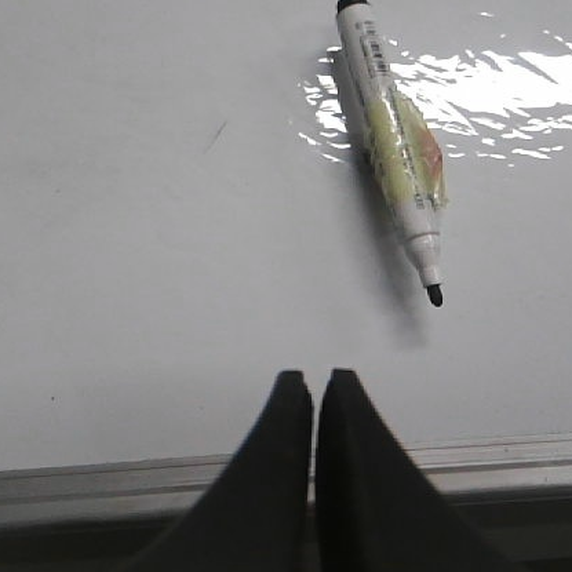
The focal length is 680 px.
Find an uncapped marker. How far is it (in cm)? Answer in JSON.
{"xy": [390, 148], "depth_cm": 25.6}
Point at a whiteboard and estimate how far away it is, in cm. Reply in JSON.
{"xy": [83, 199], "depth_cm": 27.1}
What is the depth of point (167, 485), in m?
0.226
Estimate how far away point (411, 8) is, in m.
0.306
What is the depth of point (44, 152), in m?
0.276
